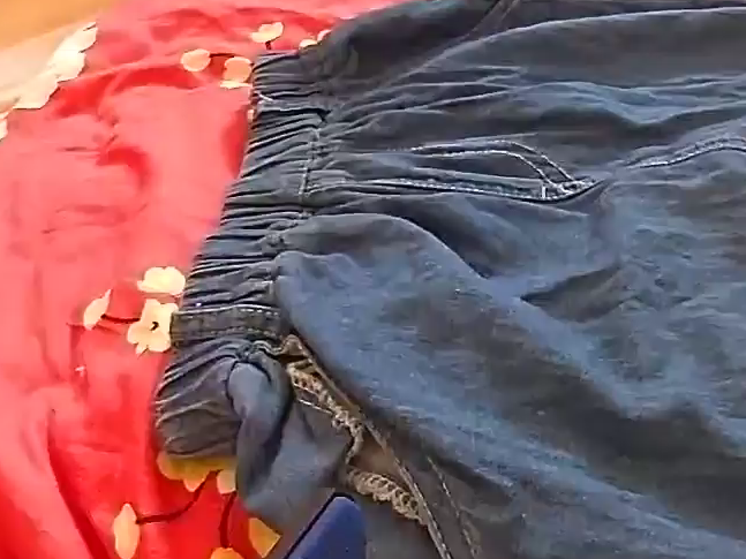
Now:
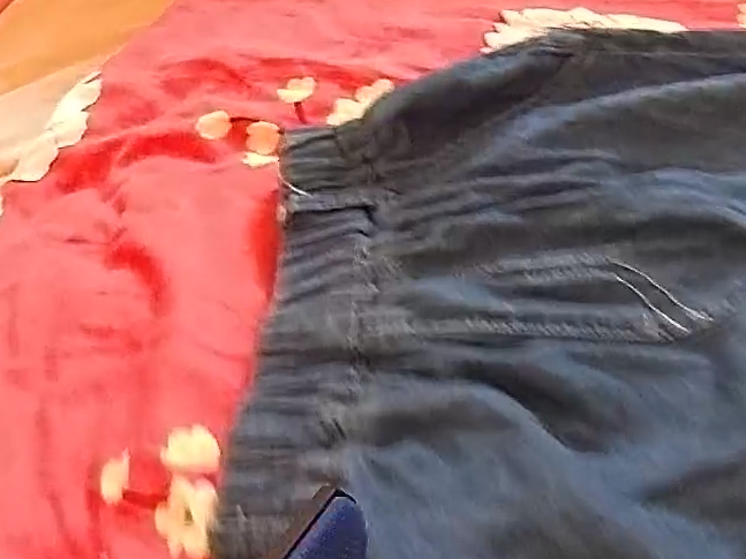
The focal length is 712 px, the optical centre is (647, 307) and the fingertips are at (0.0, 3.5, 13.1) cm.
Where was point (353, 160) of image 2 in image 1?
[312, 76]
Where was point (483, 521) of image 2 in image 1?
[387, 299]
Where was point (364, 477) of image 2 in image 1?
[298, 271]
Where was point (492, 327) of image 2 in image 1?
[412, 183]
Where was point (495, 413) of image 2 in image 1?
[405, 231]
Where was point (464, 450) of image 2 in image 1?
[378, 258]
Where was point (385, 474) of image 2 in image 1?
[315, 270]
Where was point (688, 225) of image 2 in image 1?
[583, 119]
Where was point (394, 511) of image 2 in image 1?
[320, 294]
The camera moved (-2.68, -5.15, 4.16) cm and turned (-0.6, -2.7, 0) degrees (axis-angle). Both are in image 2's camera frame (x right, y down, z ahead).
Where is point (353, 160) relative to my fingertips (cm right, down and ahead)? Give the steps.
In image 1: (312, 76)
Lens distortion: too large to triangulate
Depth by eye ≈ 24.5 cm
Right of the camera ≈ -10.9 cm
Down from the camera ≈ -5.5 cm
Offset = (right, down, depth) - fingertips = (-10.9, -5.5, 24.5) - (0.0, 3.5, 13.1) = (-10.9, -9.0, 11.4) cm
Between the fingers? no
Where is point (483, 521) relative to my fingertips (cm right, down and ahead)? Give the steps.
In image 1: (387, 299)
Lens distortion: small
Without the rotation = (387, 299) rotated by (0.6, 2.7, 0) degrees = (424, 292)
Shift in y = 292 - 521 = -229 px
Pixels from centre = 292 - 307 = -15 px
Depth = (focal length · move down - pixels from centre · move ahead) / shift = (712 · (-5.15) - (-15) · 4.16) / (-229) = (-3666.8 - (-62.4)) / (-229) = -3604.4 / (-229) = 15.7 cm
Right of the camera ≈ -3.8 cm
Down from the camera ≈ 5.0 cm
Offset = (right, down, depth) - fingertips = (-3.8, 5.0, 15.7) - (0.0, 3.5, 13.1) = (-3.8, 1.5, 2.6) cm
Between the fingers? no
